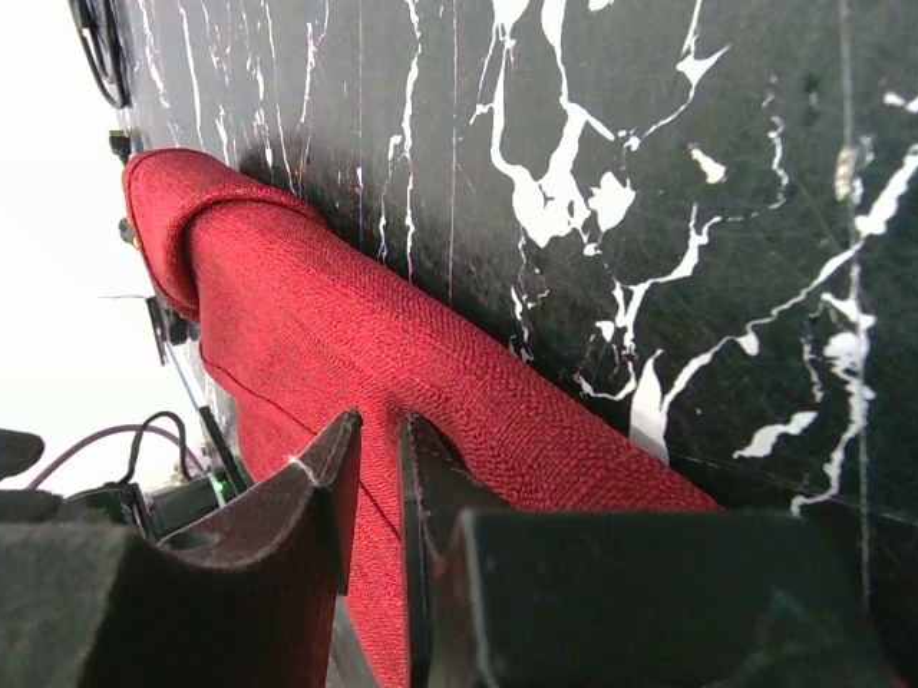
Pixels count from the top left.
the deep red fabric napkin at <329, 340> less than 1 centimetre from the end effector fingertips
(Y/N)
N.

